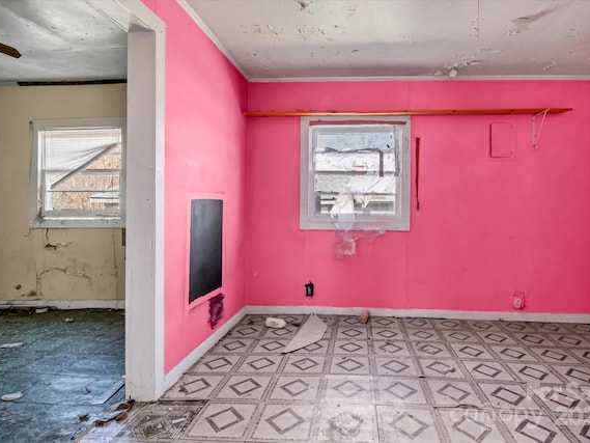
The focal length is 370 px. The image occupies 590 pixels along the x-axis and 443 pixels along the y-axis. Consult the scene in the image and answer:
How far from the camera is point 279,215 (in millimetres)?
3859

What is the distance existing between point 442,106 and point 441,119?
14cm

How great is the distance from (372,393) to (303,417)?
48 cm

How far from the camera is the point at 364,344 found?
2955 mm

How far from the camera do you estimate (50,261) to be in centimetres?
406

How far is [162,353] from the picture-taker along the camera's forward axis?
214cm

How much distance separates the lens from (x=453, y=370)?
8.06 feet

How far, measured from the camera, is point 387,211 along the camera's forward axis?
3743 millimetres

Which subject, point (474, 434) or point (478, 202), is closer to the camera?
point (474, 434)

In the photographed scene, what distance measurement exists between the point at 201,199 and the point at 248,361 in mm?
1210

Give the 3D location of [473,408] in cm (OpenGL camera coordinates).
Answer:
(97, -101, -198)

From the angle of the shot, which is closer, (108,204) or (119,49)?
(119,49)

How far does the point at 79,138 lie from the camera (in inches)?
159

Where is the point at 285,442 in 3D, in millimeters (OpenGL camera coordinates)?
(-43, -1023, -1712)

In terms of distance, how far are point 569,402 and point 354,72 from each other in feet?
10.0

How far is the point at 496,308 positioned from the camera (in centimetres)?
362

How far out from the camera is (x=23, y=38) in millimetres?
2970

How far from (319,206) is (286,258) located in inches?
25.2

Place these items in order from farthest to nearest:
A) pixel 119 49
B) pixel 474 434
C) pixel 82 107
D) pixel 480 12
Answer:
pixel 82 107
pixel 119 49
pixel 480 12
pixel 474 434

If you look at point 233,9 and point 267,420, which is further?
point 233,9

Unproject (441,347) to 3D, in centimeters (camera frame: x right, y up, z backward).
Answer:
(116, -99, -290)

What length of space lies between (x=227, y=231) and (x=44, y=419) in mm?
1800

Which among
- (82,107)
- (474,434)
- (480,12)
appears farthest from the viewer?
(82,107)
